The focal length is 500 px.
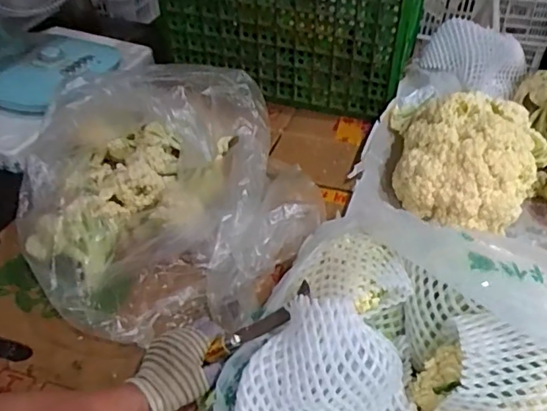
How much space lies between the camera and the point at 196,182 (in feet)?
2.727

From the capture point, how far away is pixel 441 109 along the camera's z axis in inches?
31.57

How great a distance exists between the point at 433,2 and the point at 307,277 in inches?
53.22

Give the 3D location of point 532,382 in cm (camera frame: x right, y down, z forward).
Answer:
(22.8, 15.6, 43.4)

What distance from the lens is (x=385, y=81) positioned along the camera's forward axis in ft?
3.264

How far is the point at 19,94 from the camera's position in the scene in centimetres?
103.3

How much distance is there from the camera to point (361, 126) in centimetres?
104.1

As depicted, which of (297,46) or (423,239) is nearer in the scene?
(423,239)

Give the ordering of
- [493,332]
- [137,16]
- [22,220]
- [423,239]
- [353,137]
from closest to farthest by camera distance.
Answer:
1. [493,332]
2. [423,239]
3. [22,220]
4. [353,137]
5. [137,16]

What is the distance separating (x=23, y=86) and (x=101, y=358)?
0.653 m

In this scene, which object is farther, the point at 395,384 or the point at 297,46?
the point at 297,46

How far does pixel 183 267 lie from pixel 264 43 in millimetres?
562

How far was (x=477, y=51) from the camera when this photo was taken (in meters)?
1.046

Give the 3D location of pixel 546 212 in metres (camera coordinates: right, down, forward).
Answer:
(0.461, 0.012, 0.829)

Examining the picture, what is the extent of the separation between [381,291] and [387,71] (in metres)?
0.587

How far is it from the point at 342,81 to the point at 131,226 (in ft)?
1.755

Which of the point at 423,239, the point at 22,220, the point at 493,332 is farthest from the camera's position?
the point at 22,220

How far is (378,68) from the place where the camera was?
3.216ft

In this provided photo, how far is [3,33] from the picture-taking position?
1.016 metres

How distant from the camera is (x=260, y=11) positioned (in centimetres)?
101.4

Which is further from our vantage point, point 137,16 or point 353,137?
point 137,16

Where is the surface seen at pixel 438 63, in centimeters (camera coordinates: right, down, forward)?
(36.2, -31.2, 108.9)

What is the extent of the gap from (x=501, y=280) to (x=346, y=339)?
0.167 metres
